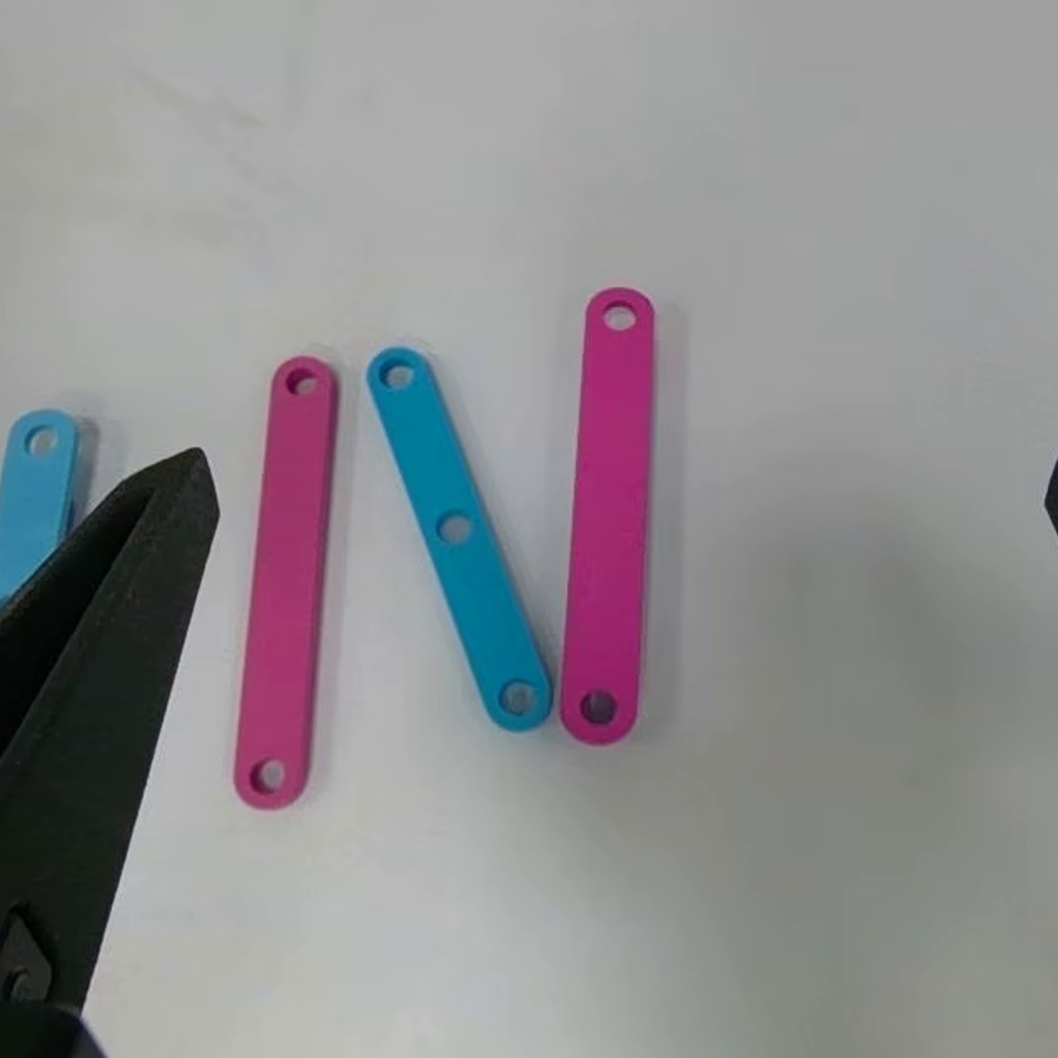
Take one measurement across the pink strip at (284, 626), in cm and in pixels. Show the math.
Physical span ≈ 12.9 cm
Endpoints: (267, 809), (311, 357)
Span in pixels = √((311 − 267)² + (809 − 357)²) = 454 px
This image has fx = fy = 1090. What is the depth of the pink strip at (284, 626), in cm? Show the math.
Depth = focal length × physical span ÷ span in pixels = 1090 × 12.9 ÷ 454 = 31.0 cm
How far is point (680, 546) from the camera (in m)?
0.300
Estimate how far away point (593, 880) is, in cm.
27.0
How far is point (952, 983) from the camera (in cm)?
25.8
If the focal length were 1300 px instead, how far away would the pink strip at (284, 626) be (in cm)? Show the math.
Depth = focal length × physical span ÷ span in pixels = 1300 × 12.9 ÷ 454 = 36.9 cm
